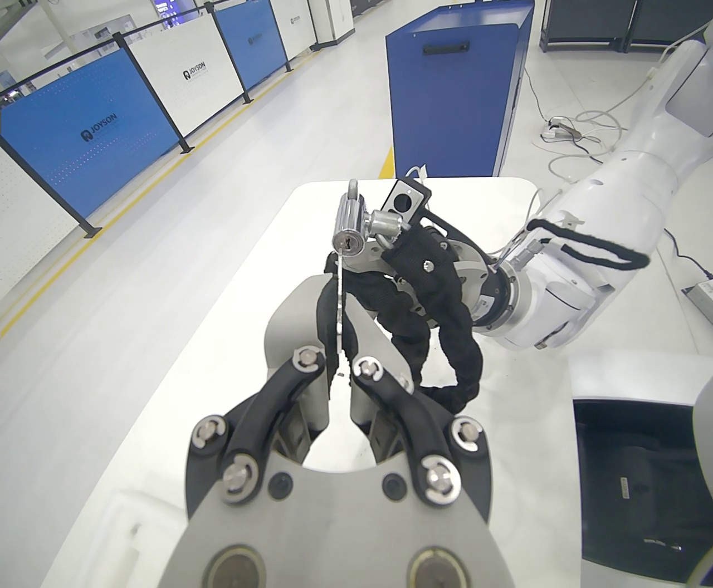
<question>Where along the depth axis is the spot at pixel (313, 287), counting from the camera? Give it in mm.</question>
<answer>124 mm.</answer>
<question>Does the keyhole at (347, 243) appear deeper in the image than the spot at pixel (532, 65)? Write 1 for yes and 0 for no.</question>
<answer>0</answer>
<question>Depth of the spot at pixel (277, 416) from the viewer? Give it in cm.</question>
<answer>7 cm.</answer>
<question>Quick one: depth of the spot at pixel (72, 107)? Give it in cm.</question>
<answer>196 cm.</answer>
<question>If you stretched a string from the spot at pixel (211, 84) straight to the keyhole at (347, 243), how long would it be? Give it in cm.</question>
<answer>429 cm.</answer>
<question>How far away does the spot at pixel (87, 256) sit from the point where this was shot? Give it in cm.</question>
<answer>205 cm.</answer>
